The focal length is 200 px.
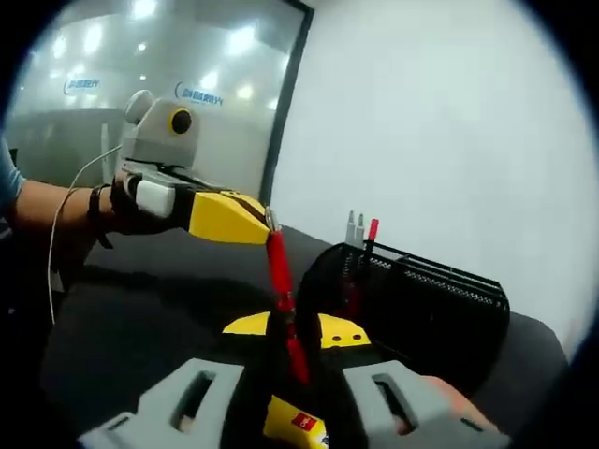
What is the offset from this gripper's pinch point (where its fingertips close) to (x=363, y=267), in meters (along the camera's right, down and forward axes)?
(0.069, -0.002, 0.100)

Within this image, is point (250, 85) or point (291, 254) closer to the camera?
point (291, 254)

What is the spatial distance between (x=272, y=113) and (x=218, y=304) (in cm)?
96.0

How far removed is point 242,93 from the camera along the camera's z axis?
30.52 inches

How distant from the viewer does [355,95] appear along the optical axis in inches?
23.63

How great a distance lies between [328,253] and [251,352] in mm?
176

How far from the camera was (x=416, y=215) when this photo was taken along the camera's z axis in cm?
46.2

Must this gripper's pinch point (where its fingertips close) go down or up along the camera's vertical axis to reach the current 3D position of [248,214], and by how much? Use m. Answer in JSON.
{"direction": "up", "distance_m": 0.061}

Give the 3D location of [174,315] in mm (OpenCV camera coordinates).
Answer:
(-135, 101, 170)

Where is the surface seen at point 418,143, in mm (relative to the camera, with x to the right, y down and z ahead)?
(338, -225, 444)

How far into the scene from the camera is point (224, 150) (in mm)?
811

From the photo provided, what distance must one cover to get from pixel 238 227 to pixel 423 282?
19.0 cm

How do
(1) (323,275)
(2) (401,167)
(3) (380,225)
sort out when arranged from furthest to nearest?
(3) (380,225)
(2) (401,167)
(1) (323,275)

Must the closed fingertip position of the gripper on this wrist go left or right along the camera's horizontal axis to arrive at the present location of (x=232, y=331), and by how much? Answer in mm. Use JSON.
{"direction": "left", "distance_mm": 42}

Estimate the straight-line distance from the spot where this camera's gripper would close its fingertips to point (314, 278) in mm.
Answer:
97

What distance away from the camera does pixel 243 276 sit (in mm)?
316

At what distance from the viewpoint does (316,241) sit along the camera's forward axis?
681mm

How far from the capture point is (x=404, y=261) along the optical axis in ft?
0.701

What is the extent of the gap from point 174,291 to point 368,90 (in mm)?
780

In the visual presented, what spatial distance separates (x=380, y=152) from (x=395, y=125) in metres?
0.103

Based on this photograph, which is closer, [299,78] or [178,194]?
[178,194]

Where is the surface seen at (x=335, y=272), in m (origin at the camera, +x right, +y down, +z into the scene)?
(0.048, 0.062, 0.243)

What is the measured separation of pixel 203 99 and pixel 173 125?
0.776m

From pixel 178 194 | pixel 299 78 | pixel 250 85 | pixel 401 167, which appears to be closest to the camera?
pixel 178 194

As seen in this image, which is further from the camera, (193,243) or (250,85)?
(250,85)

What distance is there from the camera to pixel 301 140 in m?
0.822

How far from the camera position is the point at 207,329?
16.8 centimetres
